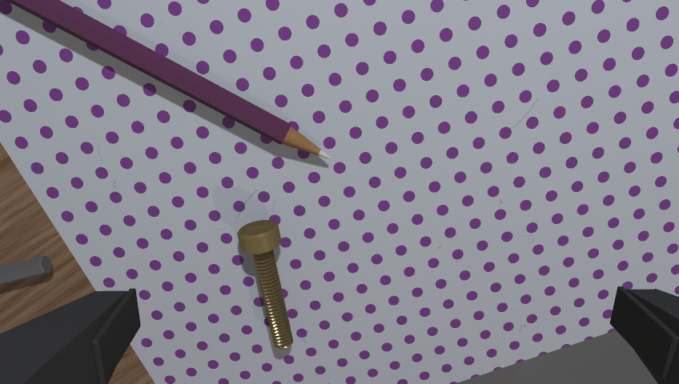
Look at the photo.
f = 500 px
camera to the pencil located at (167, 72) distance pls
163 millimetres
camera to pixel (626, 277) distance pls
204 millimetres
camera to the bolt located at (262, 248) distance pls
178 millimetres
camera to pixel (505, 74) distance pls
175 millimetres
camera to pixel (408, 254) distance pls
197 millimetres
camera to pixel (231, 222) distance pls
190 millimetres
